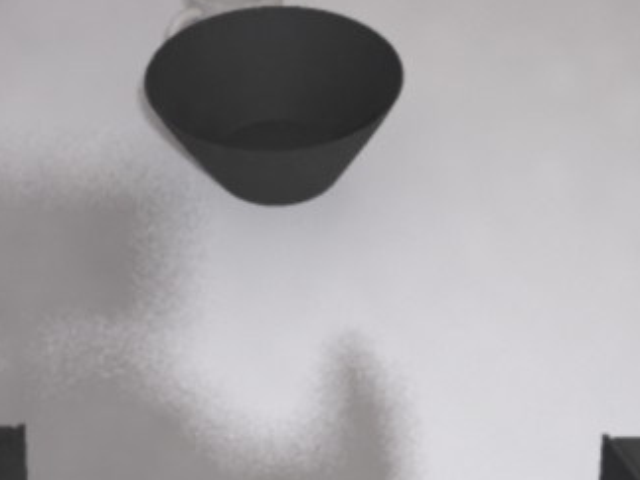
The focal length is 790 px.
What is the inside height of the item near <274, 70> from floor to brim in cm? 7.4
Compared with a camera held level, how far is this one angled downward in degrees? 46
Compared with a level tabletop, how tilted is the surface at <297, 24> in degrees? 67
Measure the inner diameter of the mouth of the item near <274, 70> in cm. 16.2
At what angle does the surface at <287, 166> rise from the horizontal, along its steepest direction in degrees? 66
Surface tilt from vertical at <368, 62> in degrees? 25
